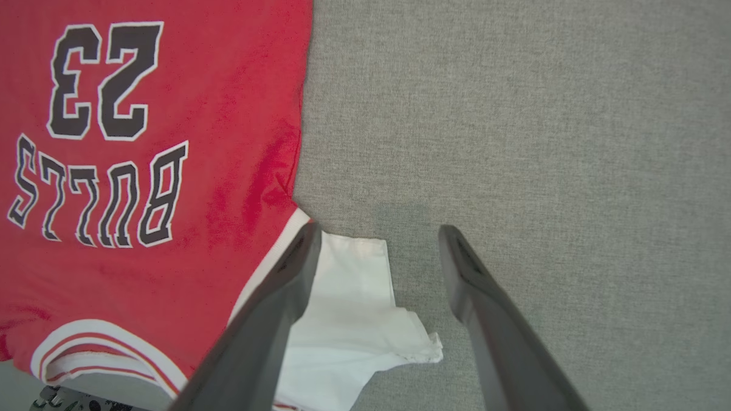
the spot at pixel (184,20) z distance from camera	19.2 centimetres
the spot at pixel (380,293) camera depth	18.4 centimetres
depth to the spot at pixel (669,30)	16.7 centimetres
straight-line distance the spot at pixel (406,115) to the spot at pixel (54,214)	25.9 centimetres
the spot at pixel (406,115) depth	18.0 centimetres
